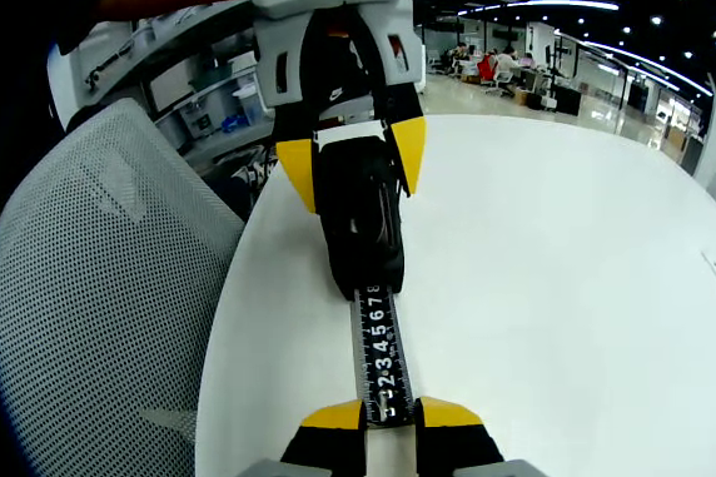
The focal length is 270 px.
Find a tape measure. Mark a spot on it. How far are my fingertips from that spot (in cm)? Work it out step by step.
Where the fingertips would meet: at (401, 396), depth ≈ 12.5 cm
Tape measure: at (387, 397), depth ≈ 11.3 cm
Ahead = object depth - fingertip depth = 11.3 - 12.5 = -1.2 cm
Right of the fingertips ≈ -0.7 cm
Down from the fingertips ≈ -0.6 cm
Distance = sqrt(ahead^2 + right^2 + down^2) = sqrt((-1.2)^2 + (-0.7)^2 + (-0.6)^2) = 1.5 cm
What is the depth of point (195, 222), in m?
0.199
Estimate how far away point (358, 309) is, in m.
0.153
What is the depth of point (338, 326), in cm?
15.8
